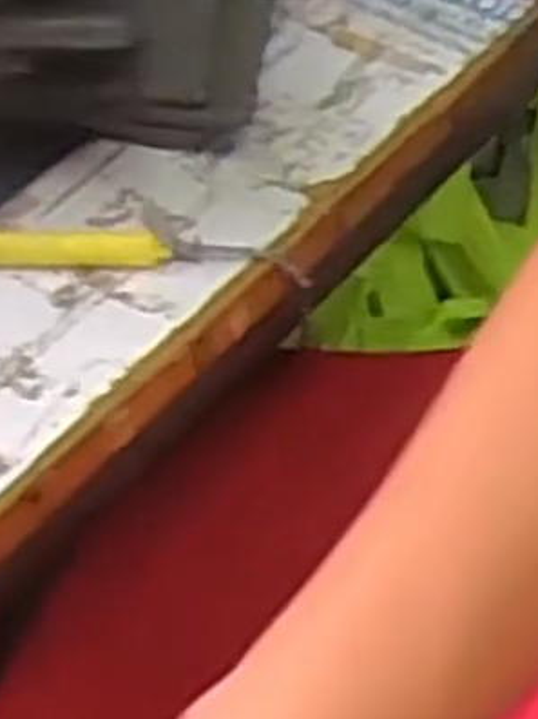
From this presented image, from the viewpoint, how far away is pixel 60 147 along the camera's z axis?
0.519 meters

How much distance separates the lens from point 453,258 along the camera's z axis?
40.89 inches

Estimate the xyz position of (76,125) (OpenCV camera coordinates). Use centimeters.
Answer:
(-6.9, -8.2, 50.8)

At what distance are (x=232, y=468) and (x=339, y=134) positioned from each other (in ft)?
0.473

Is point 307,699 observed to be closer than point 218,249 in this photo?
Yes

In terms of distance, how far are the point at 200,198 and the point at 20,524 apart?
0.145 meters

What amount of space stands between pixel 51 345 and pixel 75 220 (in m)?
0.059

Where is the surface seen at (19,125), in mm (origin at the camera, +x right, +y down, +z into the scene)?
(-91, -84, 518)

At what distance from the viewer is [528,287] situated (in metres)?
0.302

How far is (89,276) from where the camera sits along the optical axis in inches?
18.17

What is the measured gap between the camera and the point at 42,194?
493mm

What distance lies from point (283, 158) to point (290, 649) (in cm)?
25.0

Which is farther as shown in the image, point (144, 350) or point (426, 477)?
point (144, 350)

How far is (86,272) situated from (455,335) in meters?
0.635

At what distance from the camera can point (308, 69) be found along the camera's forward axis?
541 millimetres

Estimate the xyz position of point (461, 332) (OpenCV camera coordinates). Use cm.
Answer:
(14.7, -2.0, 106.0)

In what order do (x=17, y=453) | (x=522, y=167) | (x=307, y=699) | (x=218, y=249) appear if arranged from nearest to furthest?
(x=307, y=699)
(x=17, y=453)
(x=218, y=249)
(x=522, y=167)

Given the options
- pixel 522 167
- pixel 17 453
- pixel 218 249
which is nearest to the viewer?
pixel 17 453

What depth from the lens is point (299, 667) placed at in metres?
0.287

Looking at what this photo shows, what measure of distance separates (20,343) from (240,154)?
0.361 feet

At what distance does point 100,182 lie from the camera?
0.499 metres

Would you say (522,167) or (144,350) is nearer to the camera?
(144,350)

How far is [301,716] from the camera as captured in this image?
280 millimetres
